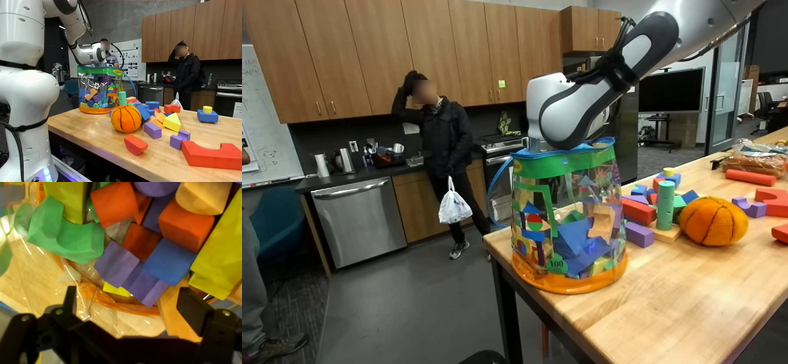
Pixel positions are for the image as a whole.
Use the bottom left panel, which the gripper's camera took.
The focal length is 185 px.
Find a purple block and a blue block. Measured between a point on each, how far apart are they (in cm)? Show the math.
Purple block: pixel (116, 264), depth: about 18.1 cm
Blue block: pixel (170, 261), depth: about 17.8 cm
Gap across the image: about 5.1 cm
Depth gap = 18.1 - 17.8 = 0.3 cm
Straight-line distance = sqrt(gap across the image^2 + depth gap^2) = sqrt(5.1^2 + 0.3^2) = 5.1 cm
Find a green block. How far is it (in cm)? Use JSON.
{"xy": [65, 240], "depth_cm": 19.7}
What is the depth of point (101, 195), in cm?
16.6
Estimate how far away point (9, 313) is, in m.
0.303
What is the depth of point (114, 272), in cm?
18.2
